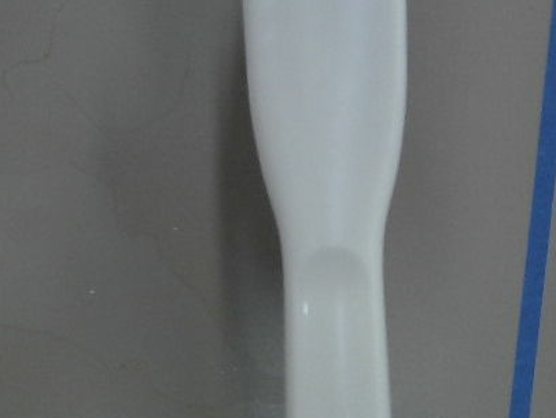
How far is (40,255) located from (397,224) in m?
0.17

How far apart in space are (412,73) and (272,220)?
0.09 m

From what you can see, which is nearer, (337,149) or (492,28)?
(337,149)

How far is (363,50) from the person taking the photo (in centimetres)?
17.4

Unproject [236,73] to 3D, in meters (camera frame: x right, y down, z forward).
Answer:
(-0.019, -0.061, 0.288)

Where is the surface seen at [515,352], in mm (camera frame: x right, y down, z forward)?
(114, 69, 304)

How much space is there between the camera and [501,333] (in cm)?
30.3

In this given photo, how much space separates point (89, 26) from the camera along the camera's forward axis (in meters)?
0.28

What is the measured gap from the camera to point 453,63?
0.959 feet

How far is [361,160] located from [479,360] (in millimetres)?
171

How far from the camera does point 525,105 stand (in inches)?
11.62

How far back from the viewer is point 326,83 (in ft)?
0.57

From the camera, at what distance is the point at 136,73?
0.940 feet

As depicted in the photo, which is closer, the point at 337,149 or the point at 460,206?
the point at 337,149

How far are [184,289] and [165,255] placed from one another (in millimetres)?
18

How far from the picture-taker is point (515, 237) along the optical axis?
30.0cm

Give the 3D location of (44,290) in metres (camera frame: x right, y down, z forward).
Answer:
(-0.107, 0.038, 0.292)

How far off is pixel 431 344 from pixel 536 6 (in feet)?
0.54

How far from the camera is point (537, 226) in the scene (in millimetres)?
300

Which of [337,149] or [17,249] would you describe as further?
[17,249]

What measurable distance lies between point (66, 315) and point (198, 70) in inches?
5.02
